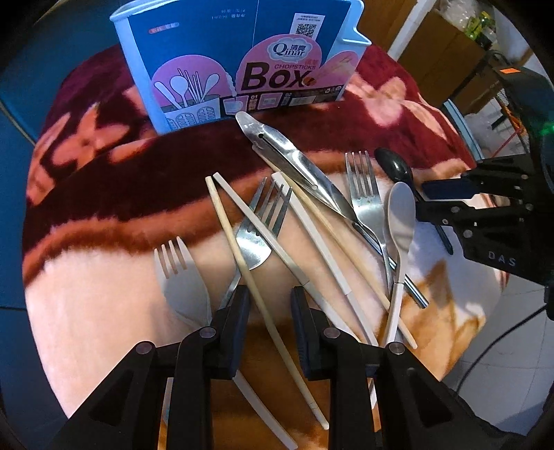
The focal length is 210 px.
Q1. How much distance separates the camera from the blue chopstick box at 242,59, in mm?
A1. 95

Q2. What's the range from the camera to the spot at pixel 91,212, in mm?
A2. 116

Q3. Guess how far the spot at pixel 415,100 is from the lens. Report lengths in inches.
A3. 8.9

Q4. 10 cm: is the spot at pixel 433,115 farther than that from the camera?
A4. yes

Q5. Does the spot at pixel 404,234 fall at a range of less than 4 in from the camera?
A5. no

